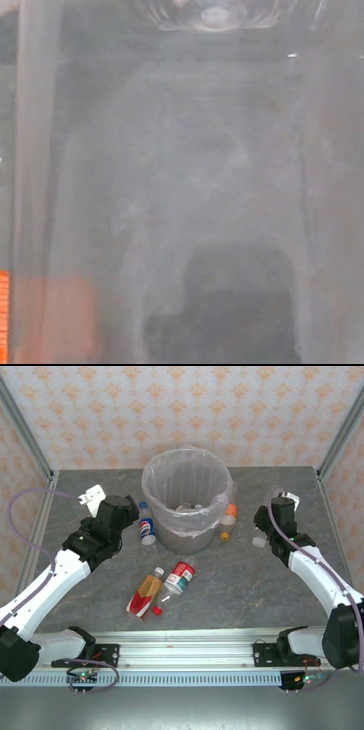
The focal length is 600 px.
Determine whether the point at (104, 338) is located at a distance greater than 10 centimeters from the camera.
No
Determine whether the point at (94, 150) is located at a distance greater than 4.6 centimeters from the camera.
Yes
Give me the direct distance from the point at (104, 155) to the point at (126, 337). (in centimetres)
2.2
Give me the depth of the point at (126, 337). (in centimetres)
6.2
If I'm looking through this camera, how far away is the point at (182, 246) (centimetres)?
6.6
